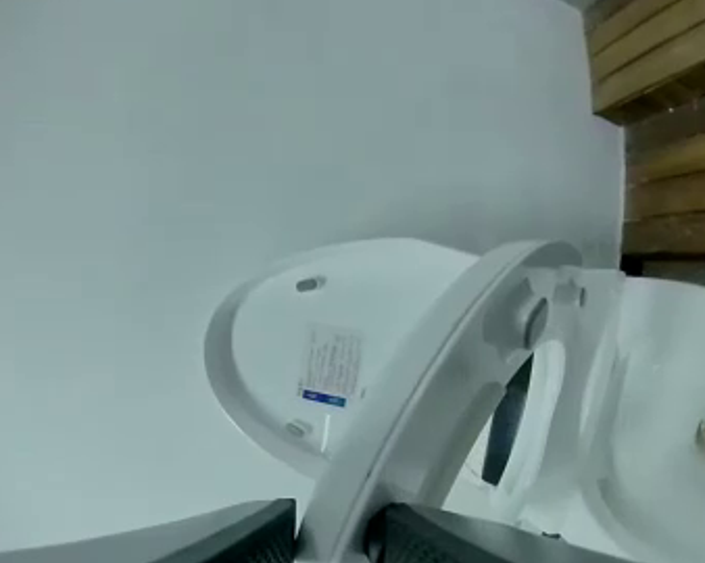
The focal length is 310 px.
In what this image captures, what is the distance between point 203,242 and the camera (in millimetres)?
592

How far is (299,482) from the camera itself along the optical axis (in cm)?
57.1

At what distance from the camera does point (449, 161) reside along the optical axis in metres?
0.629

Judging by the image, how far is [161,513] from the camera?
57.1 cm

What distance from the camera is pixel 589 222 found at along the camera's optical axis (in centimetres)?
64.7

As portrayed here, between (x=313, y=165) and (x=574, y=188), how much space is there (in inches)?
22.39

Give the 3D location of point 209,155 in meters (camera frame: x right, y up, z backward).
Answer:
(-0.275, 0.258, -0.596)

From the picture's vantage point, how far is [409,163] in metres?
0.623

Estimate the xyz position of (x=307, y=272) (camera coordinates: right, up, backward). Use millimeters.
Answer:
(-76, 17, -537)

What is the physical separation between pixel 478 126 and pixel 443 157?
113 millimetres

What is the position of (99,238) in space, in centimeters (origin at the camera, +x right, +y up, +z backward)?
(-53.8, 11.8, -58.2)

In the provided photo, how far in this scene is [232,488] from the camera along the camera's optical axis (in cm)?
57.1

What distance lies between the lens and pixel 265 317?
55.6 cm

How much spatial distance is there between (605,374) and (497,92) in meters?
0.607

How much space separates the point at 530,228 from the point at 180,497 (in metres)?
1.007

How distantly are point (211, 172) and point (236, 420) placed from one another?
0.480 meters

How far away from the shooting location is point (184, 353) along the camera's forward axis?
58.1 centimetres

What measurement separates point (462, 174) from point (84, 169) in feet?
2.634
